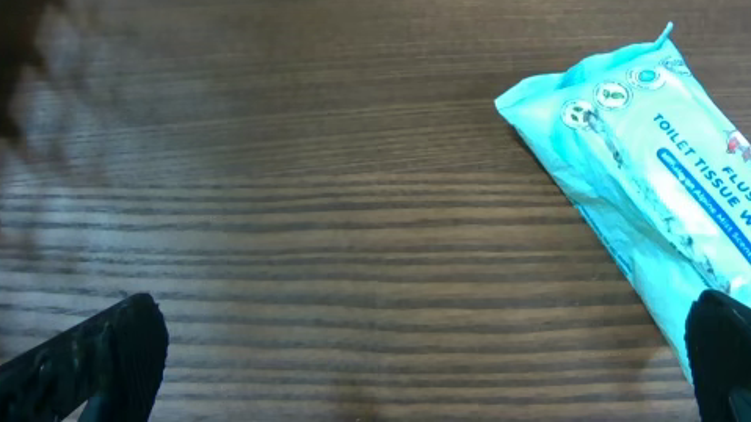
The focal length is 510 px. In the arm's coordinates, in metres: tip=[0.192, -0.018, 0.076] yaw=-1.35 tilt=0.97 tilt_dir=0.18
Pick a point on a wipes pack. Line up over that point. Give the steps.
Wipes pack: pixel (701, 223)
Where the gripper would land: (408, 371)
Error right in the image ~ 0.097 m
Error up in the image ~ 0.044 m
Image right, in the arm's axes = (cos(yaw), sin(yaw)) = (cos(-1.35), sin(-1.35)) = (0.219, -0.976)
Image up, in the arm's axes = (-sin(yaw), cos(yaw)) = (0.976, 0.219)
Move = error right * image right + error up * image up = 0.097 * (0.219, -0.976) + 0.044 * (0.976, 0.219) = (0.064, -0.085) m
Target = tip + move = (0.192, -0.018) + (0.064, -0.085) = (0.256, -0.103) m
Length of the move = sqrt(0.064**2 + (-0.085)**2) = 0.106 m
Already lined up (within 0.02 m)? 0.106 >= 0.02, so no
